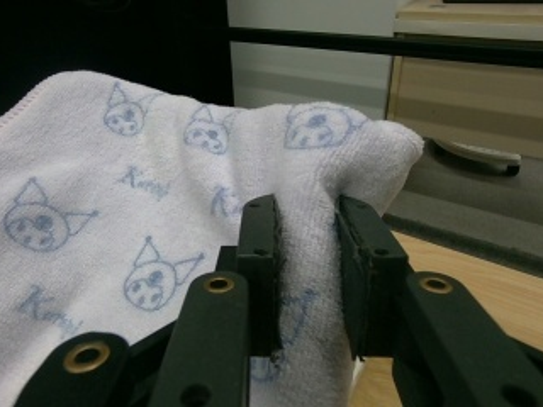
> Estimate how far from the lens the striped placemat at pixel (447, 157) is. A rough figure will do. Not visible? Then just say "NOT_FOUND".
NOT_FOUND
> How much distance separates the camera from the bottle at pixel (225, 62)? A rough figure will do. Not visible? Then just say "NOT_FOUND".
NOT_FOUND
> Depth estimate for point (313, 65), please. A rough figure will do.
Roughly 138 cm from the viewpoint.
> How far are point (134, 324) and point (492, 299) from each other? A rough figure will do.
Around 40 cm.
